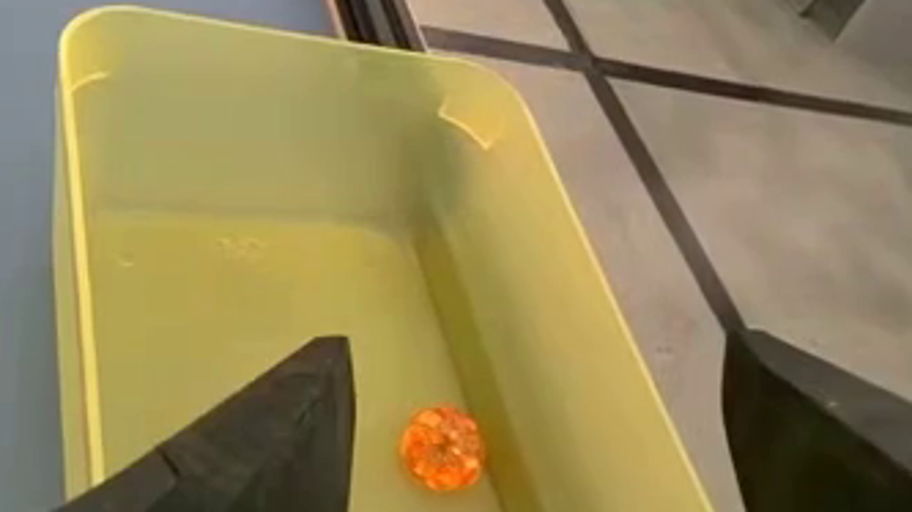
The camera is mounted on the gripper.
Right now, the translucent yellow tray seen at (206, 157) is 17.0 cm from the gripper tips.
